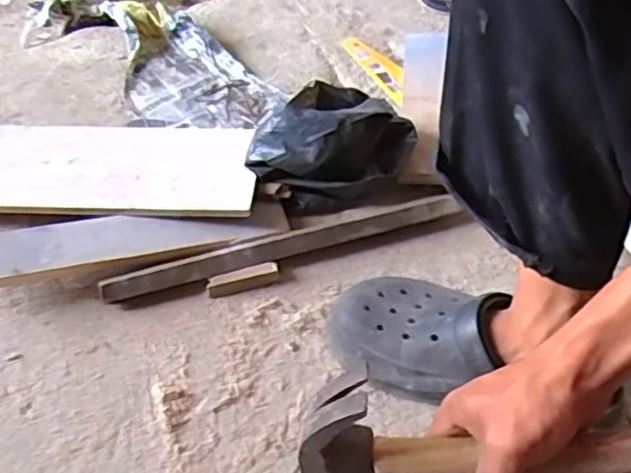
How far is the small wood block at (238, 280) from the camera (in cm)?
71.6
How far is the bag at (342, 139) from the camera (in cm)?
78.0
